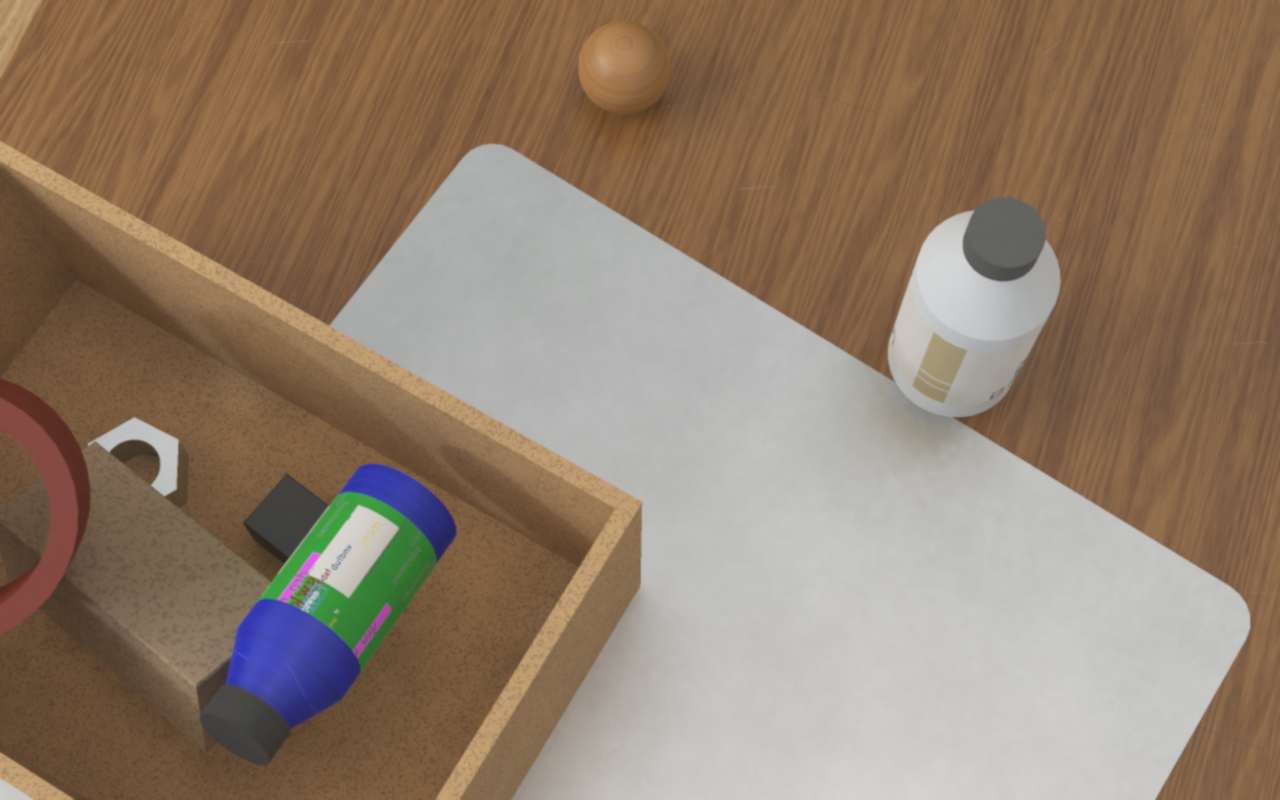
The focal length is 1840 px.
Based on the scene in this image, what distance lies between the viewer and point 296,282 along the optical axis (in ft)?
2.750

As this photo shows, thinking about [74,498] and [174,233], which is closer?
[74,498]

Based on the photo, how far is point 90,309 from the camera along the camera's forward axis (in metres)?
0.829

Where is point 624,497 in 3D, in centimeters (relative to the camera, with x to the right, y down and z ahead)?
(-0.6, 3.6, 67.7)

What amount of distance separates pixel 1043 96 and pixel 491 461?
341 mm

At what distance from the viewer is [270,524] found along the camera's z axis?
0.766 meters

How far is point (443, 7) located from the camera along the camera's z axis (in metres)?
0.890

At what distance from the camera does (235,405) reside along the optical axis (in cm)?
81.3

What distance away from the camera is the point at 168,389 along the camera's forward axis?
0.816m

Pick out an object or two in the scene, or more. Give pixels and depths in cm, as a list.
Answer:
- box (141, 589): 70.5 cm
- block (285, 518): 76.6 cm

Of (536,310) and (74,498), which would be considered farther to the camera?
(536,310)

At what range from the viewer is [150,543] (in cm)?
72.0

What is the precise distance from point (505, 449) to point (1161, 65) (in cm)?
39.8

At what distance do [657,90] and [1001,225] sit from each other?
20.4 centimetres

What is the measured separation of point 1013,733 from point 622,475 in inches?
7.82

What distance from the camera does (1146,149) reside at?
2.835ft

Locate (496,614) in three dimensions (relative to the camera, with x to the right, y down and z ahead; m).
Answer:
(-0.061, 0.091, 0.781)

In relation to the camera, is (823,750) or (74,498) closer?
(74,498)
